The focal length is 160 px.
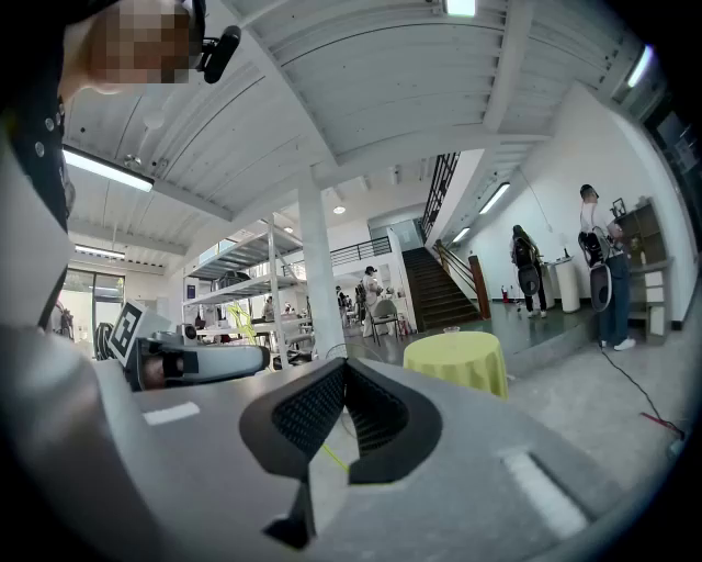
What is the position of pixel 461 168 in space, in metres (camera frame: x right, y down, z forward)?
(1.839, -1.797, 2.153)

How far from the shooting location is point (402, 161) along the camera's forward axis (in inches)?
66.23

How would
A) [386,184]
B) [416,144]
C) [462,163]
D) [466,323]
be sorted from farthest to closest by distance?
1. [386,184]
2. [466,323]
3. [462,163]
4. [416,144]

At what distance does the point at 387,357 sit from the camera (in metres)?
2.15

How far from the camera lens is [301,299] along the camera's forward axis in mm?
9065

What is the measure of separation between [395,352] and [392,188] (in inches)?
302.53

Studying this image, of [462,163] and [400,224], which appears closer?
[462,163]

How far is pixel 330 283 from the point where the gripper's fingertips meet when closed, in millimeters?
1589

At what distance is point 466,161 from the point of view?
192.4 centimetres

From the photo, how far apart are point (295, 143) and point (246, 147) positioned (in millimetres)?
534

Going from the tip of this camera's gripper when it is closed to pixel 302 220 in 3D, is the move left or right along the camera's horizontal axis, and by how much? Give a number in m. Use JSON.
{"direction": "left", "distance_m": 0.521}

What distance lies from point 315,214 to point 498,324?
313.9 centimetres

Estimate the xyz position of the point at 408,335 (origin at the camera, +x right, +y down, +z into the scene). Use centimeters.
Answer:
(114.7, 113.2, 304.8)

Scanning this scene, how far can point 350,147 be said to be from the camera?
165.4 centimetres

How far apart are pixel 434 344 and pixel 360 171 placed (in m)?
1.93

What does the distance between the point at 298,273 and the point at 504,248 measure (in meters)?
8.44

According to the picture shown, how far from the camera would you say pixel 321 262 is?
5.292ft

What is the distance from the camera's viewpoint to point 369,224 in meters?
8.47

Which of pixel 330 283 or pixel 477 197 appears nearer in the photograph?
pixel 330 283

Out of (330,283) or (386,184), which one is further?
(386,184)

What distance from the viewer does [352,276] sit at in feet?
25.25

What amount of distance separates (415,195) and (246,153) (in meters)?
7.63

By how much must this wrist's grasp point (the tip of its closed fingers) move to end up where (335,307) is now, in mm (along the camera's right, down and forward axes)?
(-142, 259, 1567)

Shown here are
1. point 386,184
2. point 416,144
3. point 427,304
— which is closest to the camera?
point 416,144

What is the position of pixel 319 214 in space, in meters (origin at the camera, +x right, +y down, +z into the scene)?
(-0.343, -0.719, 1.821)

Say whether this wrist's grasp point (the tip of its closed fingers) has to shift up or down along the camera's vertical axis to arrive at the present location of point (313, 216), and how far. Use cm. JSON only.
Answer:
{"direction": "up", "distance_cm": 70.8}

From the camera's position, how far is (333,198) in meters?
8.05
